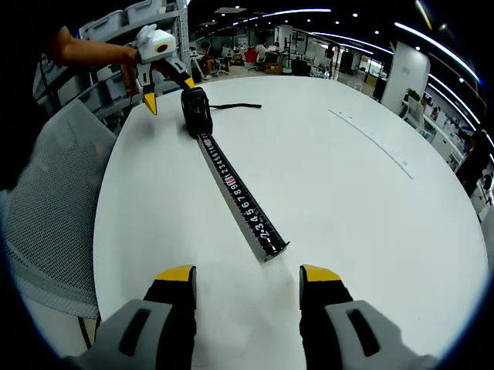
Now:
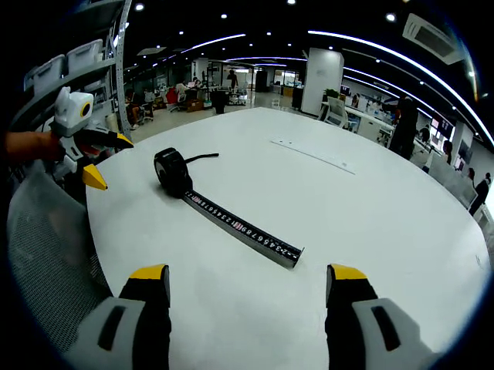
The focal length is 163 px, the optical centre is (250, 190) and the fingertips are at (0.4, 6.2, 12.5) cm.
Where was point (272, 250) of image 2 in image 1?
[248, 226]
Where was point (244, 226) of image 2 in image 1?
[236, 183]
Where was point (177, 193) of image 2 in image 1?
[193, 133]
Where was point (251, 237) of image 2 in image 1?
[236, 199]
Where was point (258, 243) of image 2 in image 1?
[238, 211]
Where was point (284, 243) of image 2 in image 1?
[270, 223]
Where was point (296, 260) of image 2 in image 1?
[273, 255]
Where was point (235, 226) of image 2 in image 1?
[226, 180]
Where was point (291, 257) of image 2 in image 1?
[269, 247]
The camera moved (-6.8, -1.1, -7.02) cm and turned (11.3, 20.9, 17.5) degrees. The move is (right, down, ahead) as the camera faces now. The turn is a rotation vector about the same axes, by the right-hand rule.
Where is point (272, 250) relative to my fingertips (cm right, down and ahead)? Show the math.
Same point in image 1: (248, 226)
Lens distortion: small
With the camera's turn undone = (248, 226) rotated by (-11.3, -20.9, -17.5) degrees = (202, 274)
Disparity in x = 202 - 272 = -70 px
Pixels from centre = 202 - 250 = -48 px
Depth = (focal length * move right - pixels from centre * move ahead) / disparity = (163 * (-6.8) - (-48) * (-7.02)) / (-70) = (-1108.4 - 336.96) / (-70) = -1445.36 / (-70) = 20.6 cm
Right of the camera: about 2.9 cm
Down from the camera: about 8.1 cm
Offset = (right, down, depth) - fingertips = (2.9, 8.1, 20.6) - (0.4, 6.2, 12.5) = (2.5, 1.9, 8.1) cm
Is that point where the fingertips would close? no
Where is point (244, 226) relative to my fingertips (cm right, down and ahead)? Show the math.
Same point in image 1: (236, 183)
Lens distortion: small
With the camera's turn undone = (236, 183) rotated by (-11.3, -20.9, -17.5) degrees = (175, 231)
Disparity in x = 175 - 244 = -69 px
Pixels from centre = 175 - 250 = -75 px
Depth = (focal length * move right - pixels from centre * move ahead) / disparity = (163 * (-6.8) - (-75) * (-7.02)) / (-69) = (-1108.4 - 526.5) / (-69) = -1634.9 / (-69) = 23.7 cm
Right of the camera = (x - centre x) * depth / focal length = (244 - 250) * 23.7 / 163 = -0.9 cm
Down from the camera = (y - centre y) * depth / focal length = (226 - 190) * 23.7 / 163 = 5.2 cm
Offset = (right, down, depth) - fingertips = (-0.9, 5.2, 23.7) - (0.4, 6.2, 12.5) = (-1.3, -1.0, 11.2) cm
Is that point where the fingertips would close? no
